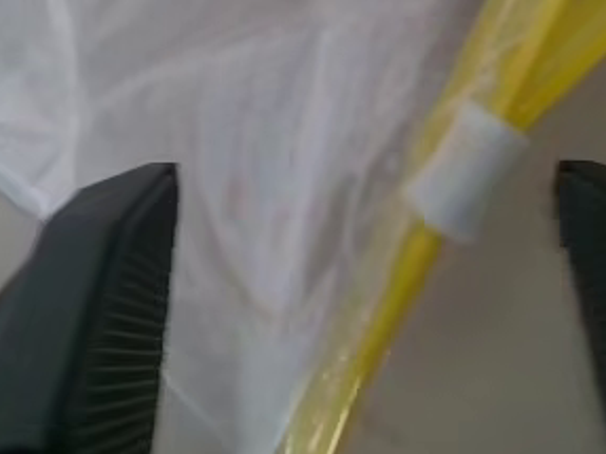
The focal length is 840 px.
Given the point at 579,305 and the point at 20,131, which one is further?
the point at 20,131

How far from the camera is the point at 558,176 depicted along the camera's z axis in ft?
0.320

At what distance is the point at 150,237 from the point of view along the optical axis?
9.2 cm

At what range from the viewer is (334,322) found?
115 mm

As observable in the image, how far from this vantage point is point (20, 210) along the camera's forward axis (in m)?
0.176

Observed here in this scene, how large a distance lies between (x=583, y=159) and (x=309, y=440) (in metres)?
0.049

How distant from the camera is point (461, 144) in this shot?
103 millimetres

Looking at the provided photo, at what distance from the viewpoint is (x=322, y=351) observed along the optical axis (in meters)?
0.114

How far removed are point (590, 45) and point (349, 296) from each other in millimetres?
45

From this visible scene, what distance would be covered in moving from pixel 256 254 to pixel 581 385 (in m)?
0.052

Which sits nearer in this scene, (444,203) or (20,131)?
(444,203)

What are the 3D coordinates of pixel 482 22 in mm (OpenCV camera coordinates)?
(24, -28, 112)

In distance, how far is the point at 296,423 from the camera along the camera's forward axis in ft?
0.369

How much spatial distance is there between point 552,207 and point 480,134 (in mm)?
12

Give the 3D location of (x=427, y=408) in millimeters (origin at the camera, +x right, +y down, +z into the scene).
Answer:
(15, 22, 106)

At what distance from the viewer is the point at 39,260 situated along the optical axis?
0.249ft
